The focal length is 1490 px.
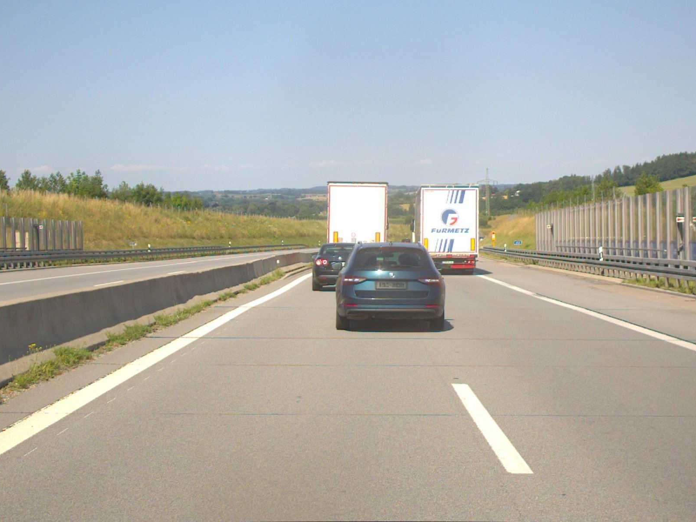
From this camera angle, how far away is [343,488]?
29.7 feet

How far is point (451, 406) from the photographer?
13.5 metres

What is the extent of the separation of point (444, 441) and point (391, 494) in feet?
7.43

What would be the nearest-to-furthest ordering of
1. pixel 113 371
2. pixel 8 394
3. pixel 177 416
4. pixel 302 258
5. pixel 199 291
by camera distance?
pixel 177 416 → pixel 8 394 → pixel 113 371 → pixel 199 291 → pixel 302 258

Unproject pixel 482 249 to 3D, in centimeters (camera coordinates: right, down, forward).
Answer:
(582, -52, 6434)

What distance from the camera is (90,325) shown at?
19660 millimetres

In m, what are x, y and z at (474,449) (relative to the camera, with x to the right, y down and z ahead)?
(0.91, 1.35, 10.74)

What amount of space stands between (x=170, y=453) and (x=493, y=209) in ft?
178

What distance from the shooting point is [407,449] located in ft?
35.1

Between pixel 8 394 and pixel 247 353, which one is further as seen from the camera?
pixel 247 353

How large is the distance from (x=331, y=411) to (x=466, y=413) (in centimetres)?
117

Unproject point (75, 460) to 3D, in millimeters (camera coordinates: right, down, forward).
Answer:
(-1859, 1349, 10203)

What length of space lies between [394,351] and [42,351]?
17.1 feet

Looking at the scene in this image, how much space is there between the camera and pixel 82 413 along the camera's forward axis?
12.9 m

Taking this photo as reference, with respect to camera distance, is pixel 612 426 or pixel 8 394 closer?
pixel 612 426

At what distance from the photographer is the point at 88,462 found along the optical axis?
10034 mm

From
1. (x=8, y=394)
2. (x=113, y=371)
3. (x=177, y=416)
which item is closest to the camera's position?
(x=177, y=416)

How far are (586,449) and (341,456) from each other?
1.80 meters

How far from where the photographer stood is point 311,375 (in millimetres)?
16390

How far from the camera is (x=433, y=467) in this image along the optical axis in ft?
32.4

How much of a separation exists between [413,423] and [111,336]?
9180 millimetres

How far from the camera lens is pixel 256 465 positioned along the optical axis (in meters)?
9.91

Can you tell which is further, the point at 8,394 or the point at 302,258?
the point at 302,258
